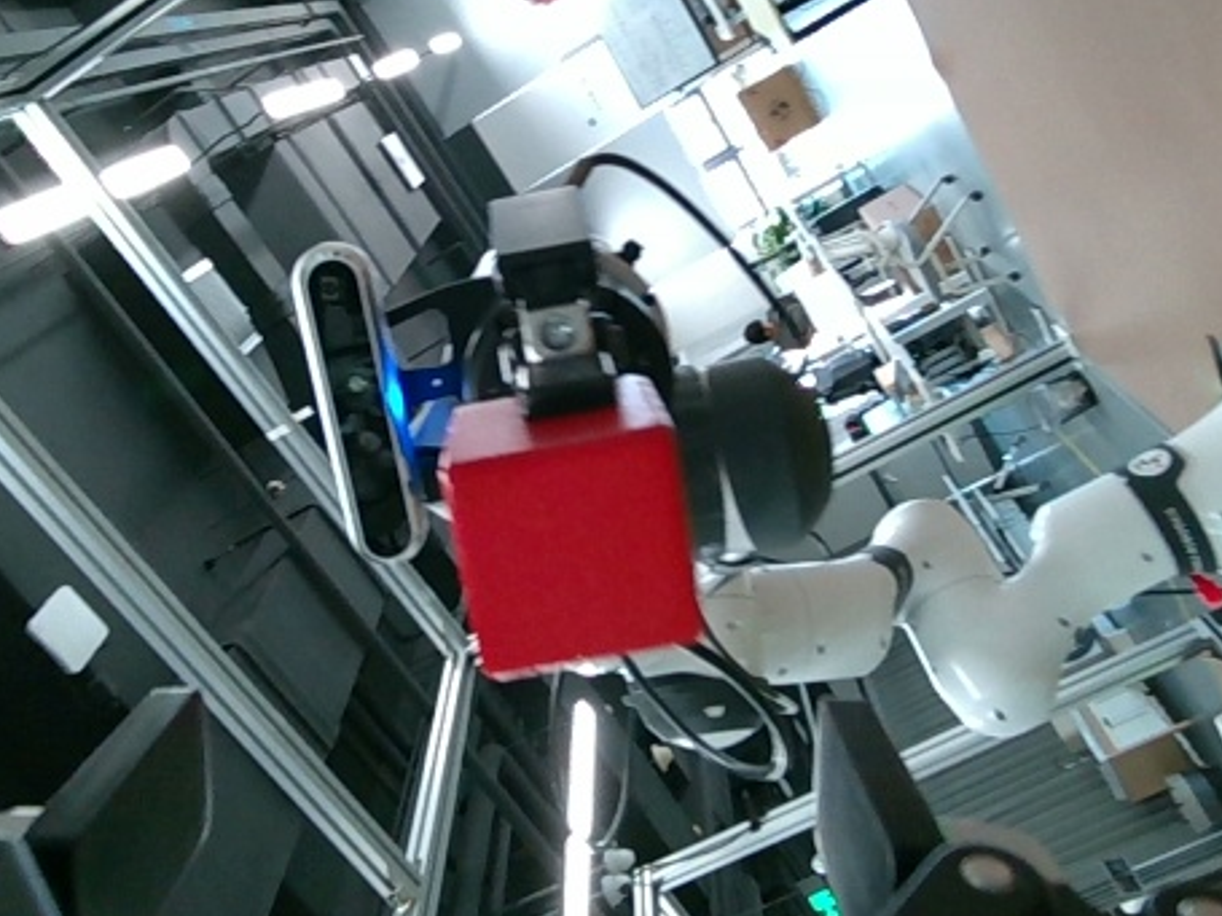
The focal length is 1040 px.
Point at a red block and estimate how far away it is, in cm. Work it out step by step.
Pixel: (565, 506)
Edges: (457, 547), (684, 502)
Apparent size = sqrt((684 - 457)^2 + (547 - 502)^2) = 231 px
Real size ≈ 5.3 cm
Distance from the camera = focal length * real size / apparent size = 1040 * 5.3 / 231 = 23.9 cm
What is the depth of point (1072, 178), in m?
1.148
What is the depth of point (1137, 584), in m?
0.945
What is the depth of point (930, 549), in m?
1.009
